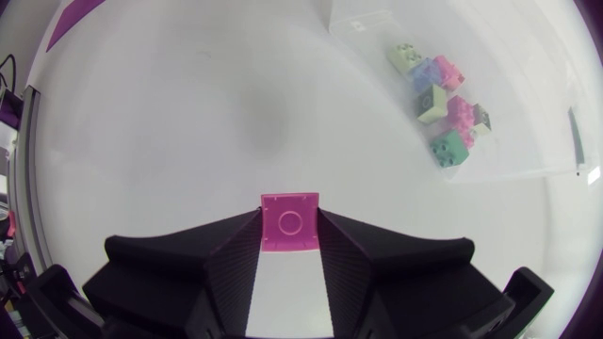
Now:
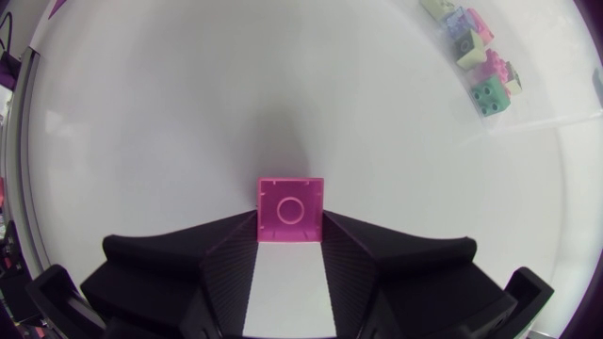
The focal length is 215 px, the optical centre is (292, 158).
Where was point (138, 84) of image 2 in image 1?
[136, 155]
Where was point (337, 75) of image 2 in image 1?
[296, 153]
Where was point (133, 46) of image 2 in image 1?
[128, 116]
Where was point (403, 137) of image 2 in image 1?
[352, 201]
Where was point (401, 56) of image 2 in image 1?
[358, 124]
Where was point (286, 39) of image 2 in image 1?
[254, 120]
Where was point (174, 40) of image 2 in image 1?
[163, 116]
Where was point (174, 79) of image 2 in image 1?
[166, 155]
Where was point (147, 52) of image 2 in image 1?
[141, 125]
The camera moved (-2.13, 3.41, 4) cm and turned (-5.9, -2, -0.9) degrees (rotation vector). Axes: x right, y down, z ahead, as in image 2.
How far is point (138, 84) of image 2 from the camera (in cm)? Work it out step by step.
In image 1: (136, 155)
Lens distortion: too large to triangulate
Estimated depth ≈ 12.3 cm
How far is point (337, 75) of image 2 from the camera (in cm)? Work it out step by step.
In image 1: (296, 153)
Lens distortion: too large to triangulate
Estimated depth ≈ 13.7 cm
